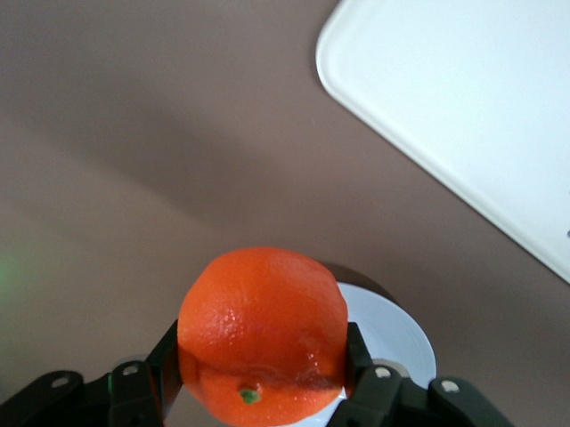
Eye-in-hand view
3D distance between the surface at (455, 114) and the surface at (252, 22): 168 mm
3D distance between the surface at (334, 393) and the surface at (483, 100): 233 mm
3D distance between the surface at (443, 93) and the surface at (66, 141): 328 mm
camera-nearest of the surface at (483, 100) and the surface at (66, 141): the surface at (483, 100)
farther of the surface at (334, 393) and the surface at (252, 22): the surface at (252, 22)
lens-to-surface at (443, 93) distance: 254 mm
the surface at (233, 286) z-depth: 132 mm
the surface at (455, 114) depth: 259 mm
